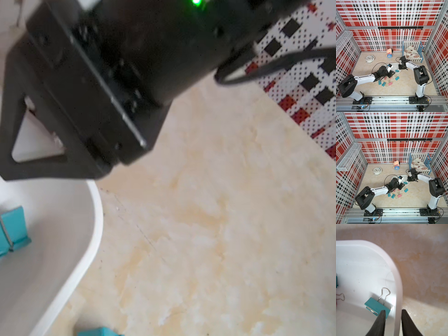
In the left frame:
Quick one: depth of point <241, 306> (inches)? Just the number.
11.2
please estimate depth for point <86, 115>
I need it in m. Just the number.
0.123
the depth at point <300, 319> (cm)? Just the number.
32.0
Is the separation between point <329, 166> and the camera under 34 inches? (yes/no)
Yes
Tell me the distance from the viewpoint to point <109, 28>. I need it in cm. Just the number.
13.0
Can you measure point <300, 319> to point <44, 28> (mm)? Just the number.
323
